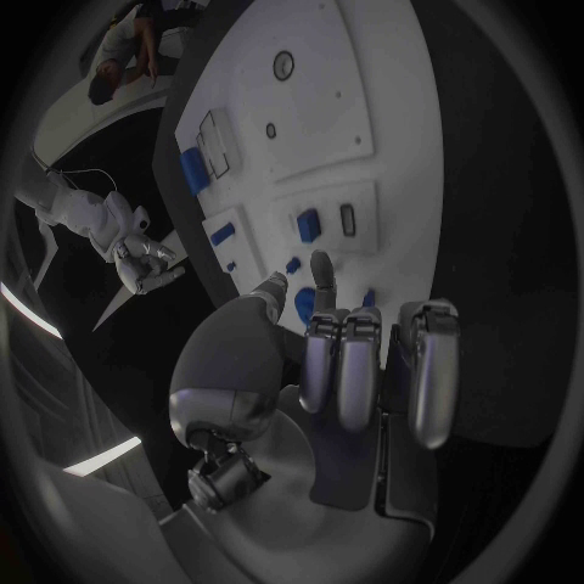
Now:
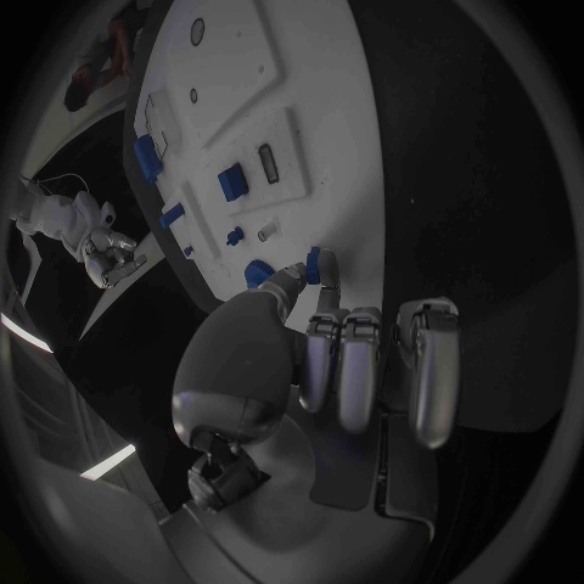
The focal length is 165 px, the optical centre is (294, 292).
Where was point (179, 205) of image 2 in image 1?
[229, 225]
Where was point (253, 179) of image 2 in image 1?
[328, 227]
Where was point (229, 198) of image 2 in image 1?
[304, 239]
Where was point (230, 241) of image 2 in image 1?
[289, 270]
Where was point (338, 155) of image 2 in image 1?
[407, 228]
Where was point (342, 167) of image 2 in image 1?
[408, 237]
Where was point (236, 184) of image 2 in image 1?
[313, 229]
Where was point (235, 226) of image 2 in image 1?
[292, 257]
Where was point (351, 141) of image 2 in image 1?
[418, 221]
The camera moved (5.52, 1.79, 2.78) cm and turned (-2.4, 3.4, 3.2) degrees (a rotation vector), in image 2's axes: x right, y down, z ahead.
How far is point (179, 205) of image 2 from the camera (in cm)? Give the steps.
In image 1: (229, 225)
Lens distortion: too large to triangulate
Depth ≈ 20.1 cm
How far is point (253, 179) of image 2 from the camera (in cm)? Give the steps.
In image 1: (328, 227)
Lens distortion: too large to triangulate
Depth ≈ 12.4 cm
